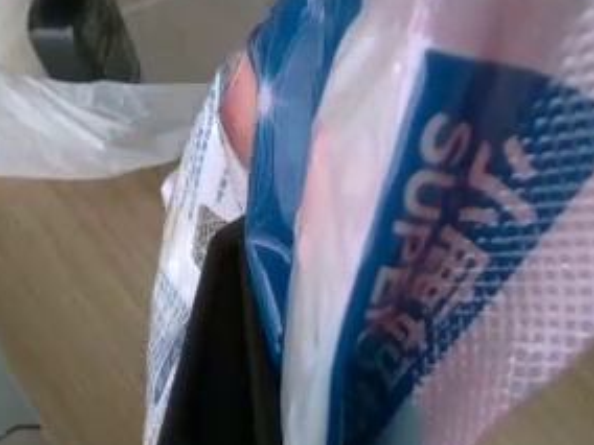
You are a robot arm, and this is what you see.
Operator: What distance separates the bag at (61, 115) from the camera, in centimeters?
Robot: approx. 38.6 cm
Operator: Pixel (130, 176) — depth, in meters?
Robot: approx. 0.453 m
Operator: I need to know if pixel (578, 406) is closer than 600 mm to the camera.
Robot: yes
